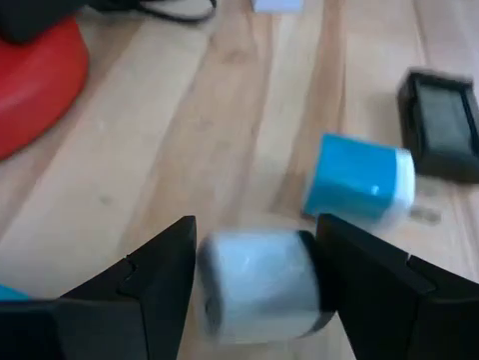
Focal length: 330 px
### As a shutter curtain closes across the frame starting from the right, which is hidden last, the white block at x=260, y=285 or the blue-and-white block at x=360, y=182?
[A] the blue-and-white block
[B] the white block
[B] the white block

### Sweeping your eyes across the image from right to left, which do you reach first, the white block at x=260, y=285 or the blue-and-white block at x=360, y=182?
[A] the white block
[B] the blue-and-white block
[B] the blue-and-white block

